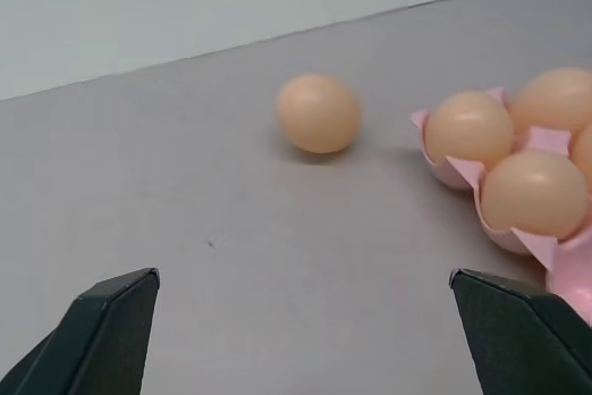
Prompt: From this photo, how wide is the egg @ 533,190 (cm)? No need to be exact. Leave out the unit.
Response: 4

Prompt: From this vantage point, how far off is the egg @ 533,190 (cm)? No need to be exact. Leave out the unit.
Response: 17

